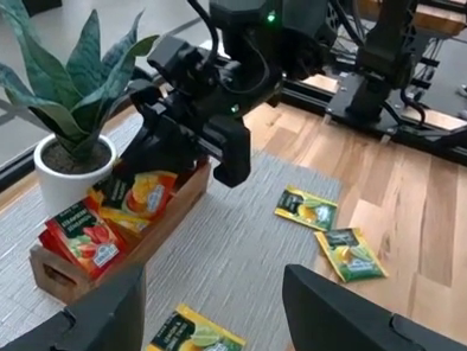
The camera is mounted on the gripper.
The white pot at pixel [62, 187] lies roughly 353 mm from the fingertips.
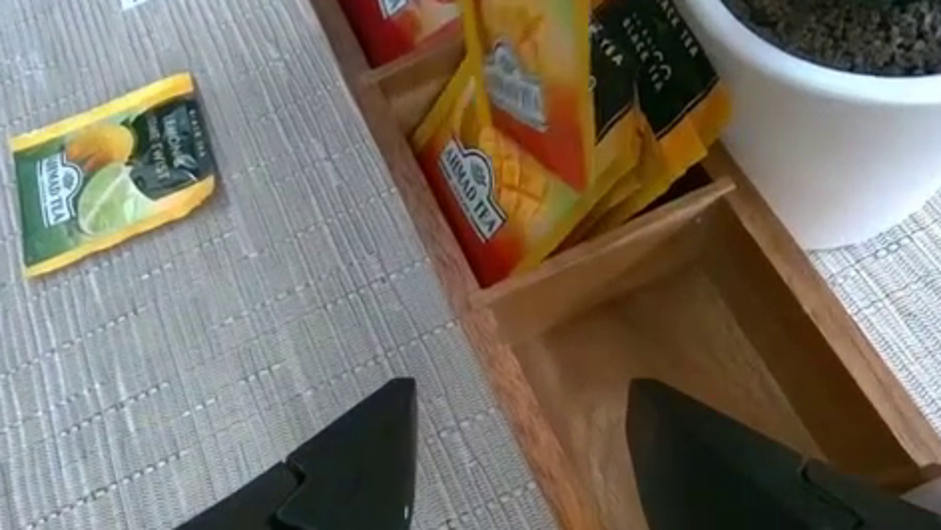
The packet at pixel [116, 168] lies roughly 208 mm from the fingertips.
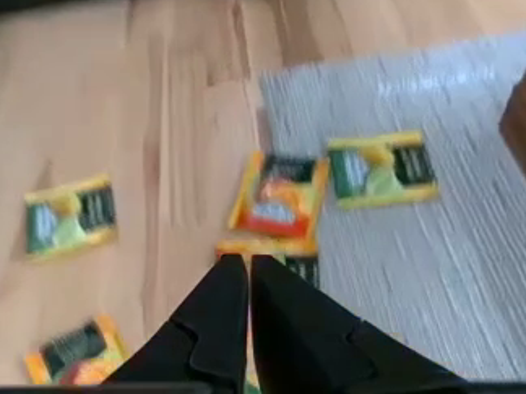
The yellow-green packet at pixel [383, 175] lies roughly 324 mm from the fingertips.
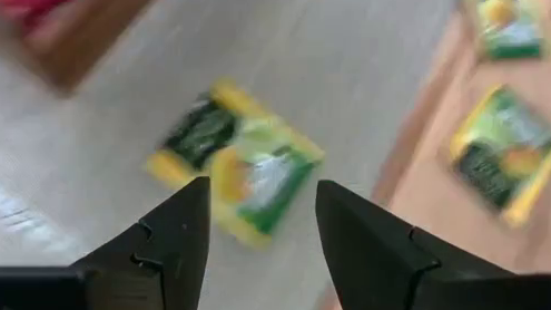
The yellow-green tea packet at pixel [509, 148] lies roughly 218 mm from the fingertips.
